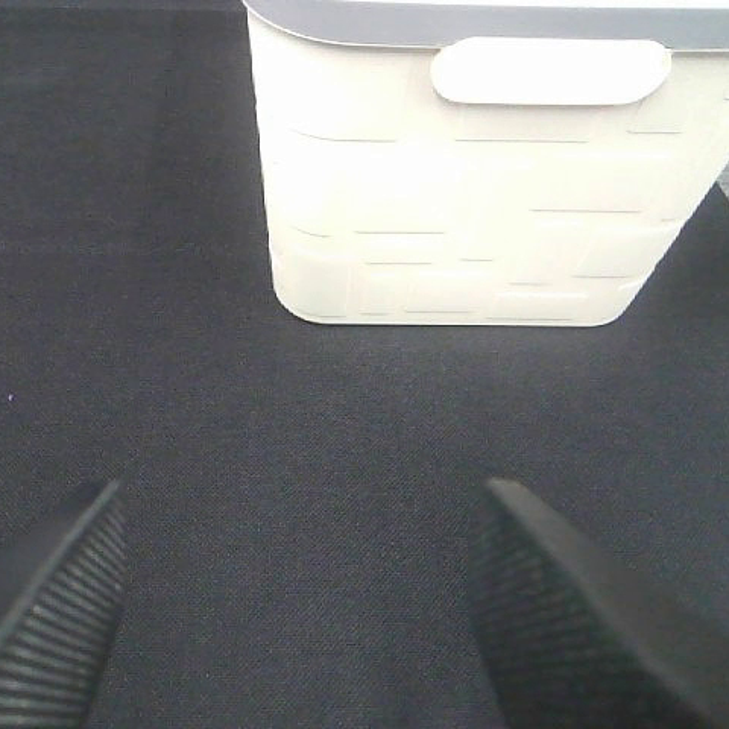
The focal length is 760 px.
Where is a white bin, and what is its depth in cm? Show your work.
Position in the image: (494, 167)
Opposite edges: (261, 163), (726, 163)
Span in the image = 726 - 261 = 465 px
Actual span ≈ 21.3 cm
Distance from the camera = focal length * actual span / span in the image = 760 * 21.3 / 465 = 34.8 cm
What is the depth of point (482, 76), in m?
0.304
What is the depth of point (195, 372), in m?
0.426
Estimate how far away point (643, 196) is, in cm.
36.4
